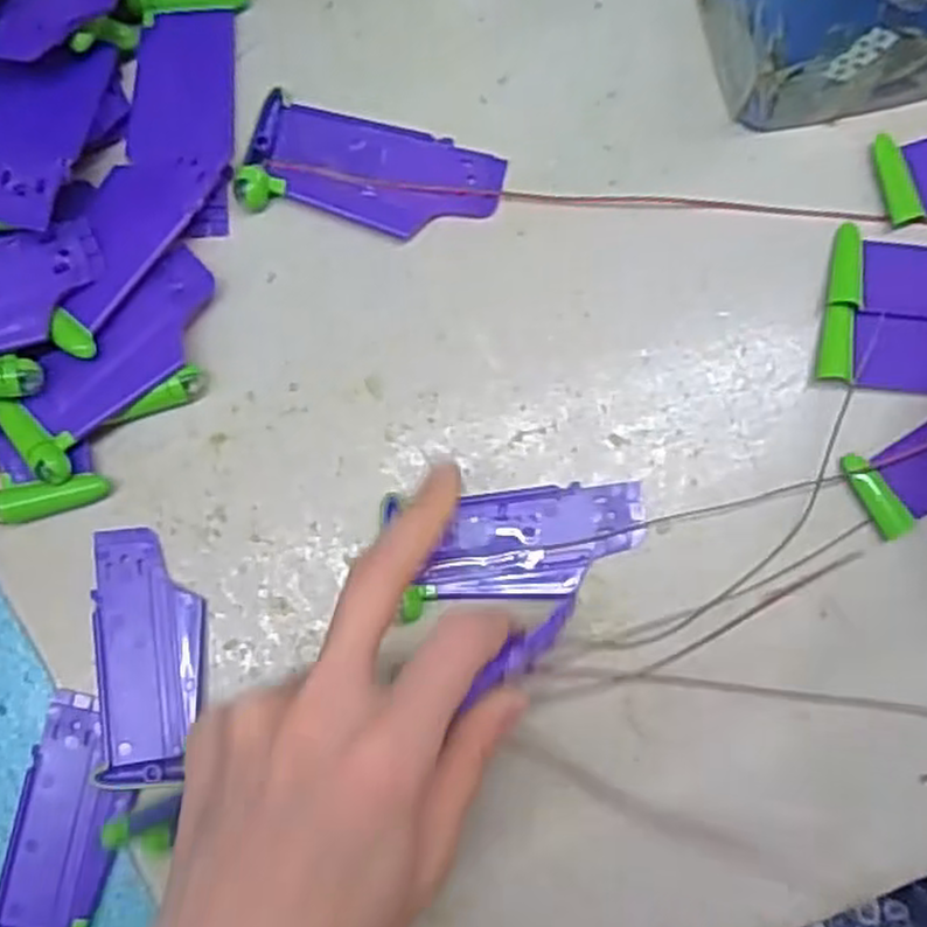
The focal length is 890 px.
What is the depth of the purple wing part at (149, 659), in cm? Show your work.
Endpoints: (149, 529), (149, 787)
Real size ≈ 9.1 cm
Size in pixels = 787 − 529 = 258 px
Distance = focal length × real size / size in pixels = 890 × 9.1 / 258 = 31.4 cm
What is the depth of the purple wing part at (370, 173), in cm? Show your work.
Endpoints: (249, 142), (496, 210)
Real size ≈ 9.1 cm
Size in pixels = √((496 − 249)² + (210 − 142)²) = 256 px
Distance = focal length × real size / size in pixels = 890 × 9.1 / 256 = 31.6 cm
